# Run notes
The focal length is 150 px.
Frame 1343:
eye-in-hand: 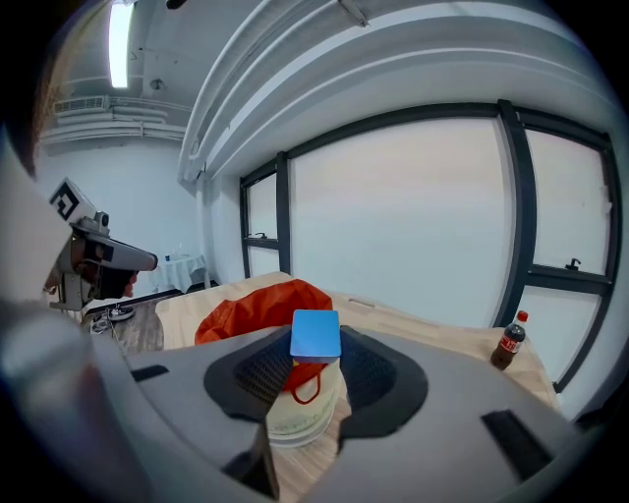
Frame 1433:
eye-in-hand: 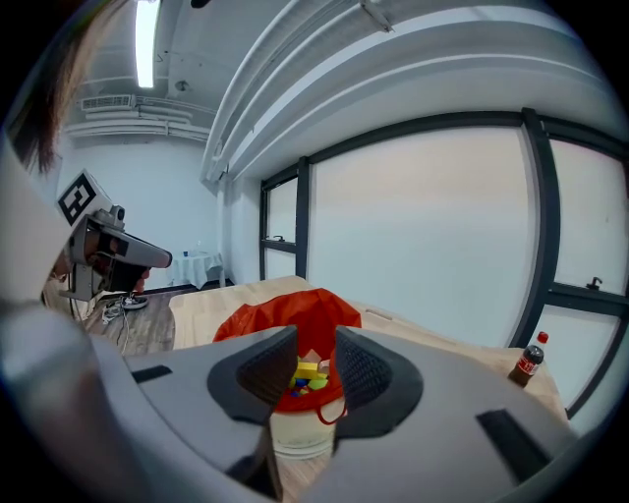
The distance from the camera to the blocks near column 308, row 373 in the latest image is 208 mm.
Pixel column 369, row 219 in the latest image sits 964 mm from the camera.
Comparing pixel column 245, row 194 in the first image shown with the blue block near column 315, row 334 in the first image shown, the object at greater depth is pixel column 245, row 194 in the first image shown.
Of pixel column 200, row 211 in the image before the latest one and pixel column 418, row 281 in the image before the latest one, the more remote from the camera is pixel column 200, row 211 in the image before the latest one.
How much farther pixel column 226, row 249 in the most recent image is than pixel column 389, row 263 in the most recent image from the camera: 1583 mm.
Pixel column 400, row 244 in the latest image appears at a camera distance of 823 mm.
